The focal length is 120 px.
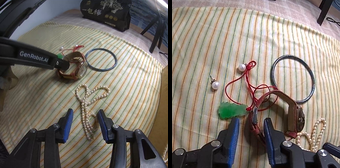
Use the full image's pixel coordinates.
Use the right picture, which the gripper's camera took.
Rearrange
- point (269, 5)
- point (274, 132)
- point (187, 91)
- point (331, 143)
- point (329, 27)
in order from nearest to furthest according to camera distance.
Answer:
point (274, 132)
point (187, 91)
point (331, 143)
point (269, 5)
point (329, 27)

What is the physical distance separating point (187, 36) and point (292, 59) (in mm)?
152

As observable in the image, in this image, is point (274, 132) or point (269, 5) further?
point (269, 5)

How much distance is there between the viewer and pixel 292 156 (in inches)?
2.48

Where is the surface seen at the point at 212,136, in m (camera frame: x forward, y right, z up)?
(0.108, -0.044, -0.053)

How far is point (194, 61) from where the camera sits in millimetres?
126

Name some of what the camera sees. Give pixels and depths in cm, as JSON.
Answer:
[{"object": "watch strap", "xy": [255, 123], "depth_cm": 11.3}]

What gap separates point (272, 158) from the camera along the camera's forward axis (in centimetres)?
6.6

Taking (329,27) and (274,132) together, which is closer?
(274,132)

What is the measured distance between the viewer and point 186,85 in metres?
0.115

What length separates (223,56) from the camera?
0.455 ft

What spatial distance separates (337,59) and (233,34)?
0.698 ft

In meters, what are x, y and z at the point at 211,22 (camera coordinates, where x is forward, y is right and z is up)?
(0.149, -0.062, 0.090)

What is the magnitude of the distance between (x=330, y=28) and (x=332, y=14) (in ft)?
0.458

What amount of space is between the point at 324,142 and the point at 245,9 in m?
0.247

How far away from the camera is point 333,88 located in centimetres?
18.0

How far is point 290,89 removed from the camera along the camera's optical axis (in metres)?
0.151

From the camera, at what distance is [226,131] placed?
97 mm
